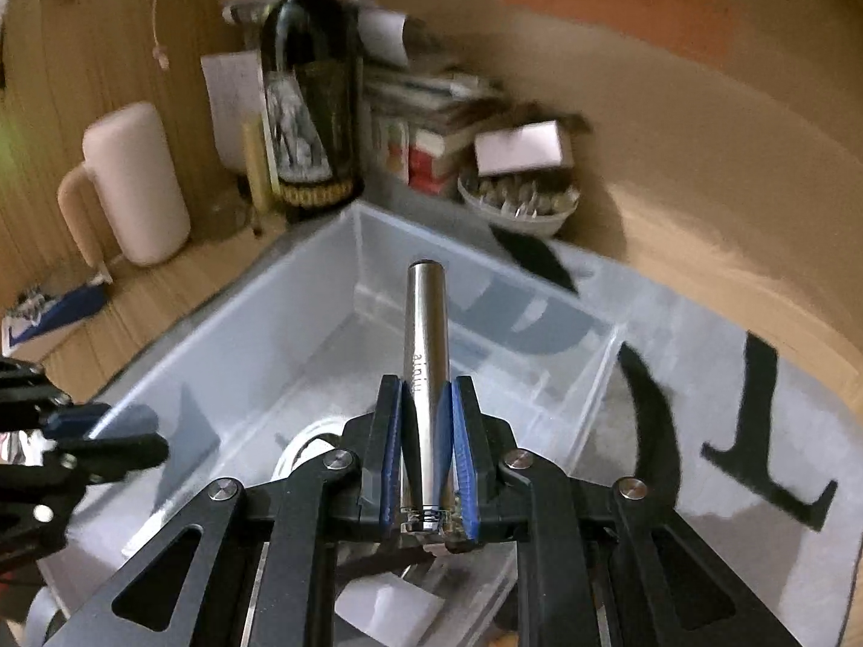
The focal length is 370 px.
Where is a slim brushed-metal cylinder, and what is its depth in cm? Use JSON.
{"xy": [426, 405], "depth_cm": 10.9}
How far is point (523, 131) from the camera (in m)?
0.27
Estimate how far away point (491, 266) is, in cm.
18.2
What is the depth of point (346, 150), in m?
0.27
